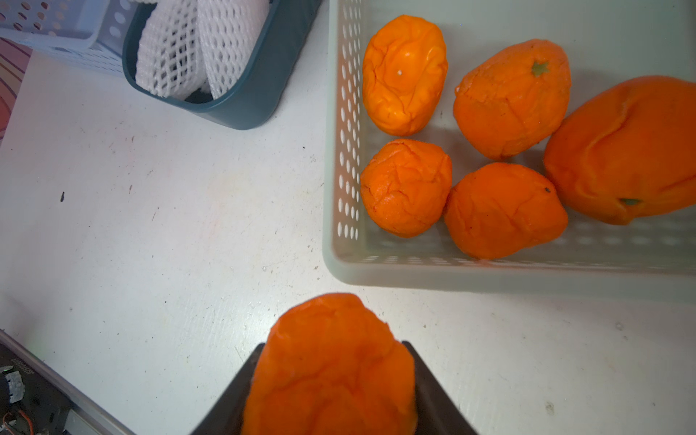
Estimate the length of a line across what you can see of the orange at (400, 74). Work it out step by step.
True size ~ 6.0 cm
Edge pixels: (363, 67), (443, 84)
Size in pixels = sqrt((443 - 363)**2 + (84 - 67)**2) = 82 px
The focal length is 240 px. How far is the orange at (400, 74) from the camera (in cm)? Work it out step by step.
Depth = focal length * true size / size in pixels = 240 * 6.0 / 82 = 17.6 cm
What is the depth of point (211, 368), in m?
0.25
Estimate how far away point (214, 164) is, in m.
0.28
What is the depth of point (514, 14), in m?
0.21
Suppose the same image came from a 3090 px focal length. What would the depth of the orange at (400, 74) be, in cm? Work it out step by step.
Depth = focal length * true size / size in pixels = 3090 * 6.0 / 82 = 226.1 cm
